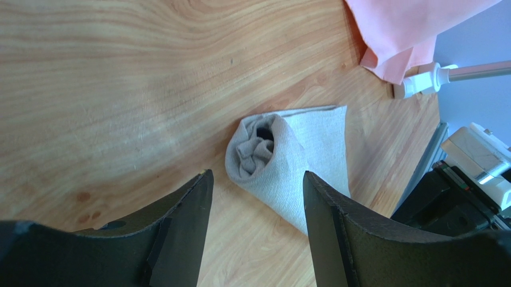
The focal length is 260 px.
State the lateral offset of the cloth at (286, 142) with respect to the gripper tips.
2.0cm right

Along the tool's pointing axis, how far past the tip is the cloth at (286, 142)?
Approximately 4.1cm

